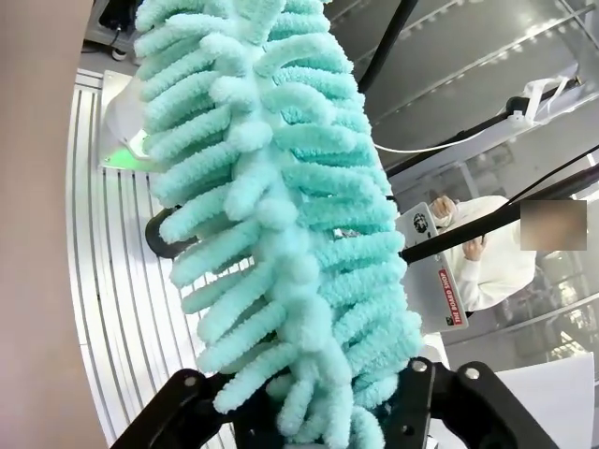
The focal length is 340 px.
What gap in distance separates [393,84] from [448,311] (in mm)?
2281

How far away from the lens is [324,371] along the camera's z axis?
0.269ft

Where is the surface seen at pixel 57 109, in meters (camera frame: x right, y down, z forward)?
(-0.323, -0.160, 0.351)

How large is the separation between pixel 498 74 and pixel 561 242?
166.8cm

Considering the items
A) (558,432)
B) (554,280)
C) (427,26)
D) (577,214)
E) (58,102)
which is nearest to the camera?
(58,102)

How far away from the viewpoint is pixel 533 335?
6.795 feet

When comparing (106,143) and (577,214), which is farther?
(577,214)

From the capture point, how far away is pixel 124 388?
1.383ft

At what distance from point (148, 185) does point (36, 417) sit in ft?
1.501

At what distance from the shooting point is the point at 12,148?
28.9 cm

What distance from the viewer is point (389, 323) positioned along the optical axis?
9.2cm

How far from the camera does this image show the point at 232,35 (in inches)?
3.75

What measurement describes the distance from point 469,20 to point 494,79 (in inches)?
21.01

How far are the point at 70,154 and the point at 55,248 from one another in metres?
0.267

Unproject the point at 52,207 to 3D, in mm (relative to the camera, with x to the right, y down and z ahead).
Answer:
(-282, -26, 317)

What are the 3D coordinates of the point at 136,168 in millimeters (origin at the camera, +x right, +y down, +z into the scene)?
(-300, -112, 568)

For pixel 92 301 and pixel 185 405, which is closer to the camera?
pixel 185 405

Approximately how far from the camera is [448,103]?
231.6 cm

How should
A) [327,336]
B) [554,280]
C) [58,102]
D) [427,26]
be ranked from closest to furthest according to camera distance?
[327,336], [58,102], [554,280], [427,26]

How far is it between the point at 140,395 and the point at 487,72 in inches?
107.99

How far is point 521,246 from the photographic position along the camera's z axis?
109.3 cm

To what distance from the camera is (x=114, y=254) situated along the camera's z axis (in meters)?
0.495

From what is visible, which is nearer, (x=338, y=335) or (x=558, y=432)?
(x=338, y=335)
